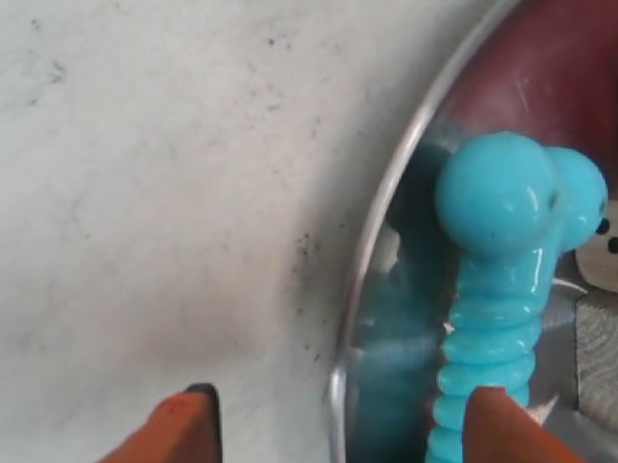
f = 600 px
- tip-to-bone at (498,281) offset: 1.5 inches right, 0.5 inches up and 1.7 inches forward
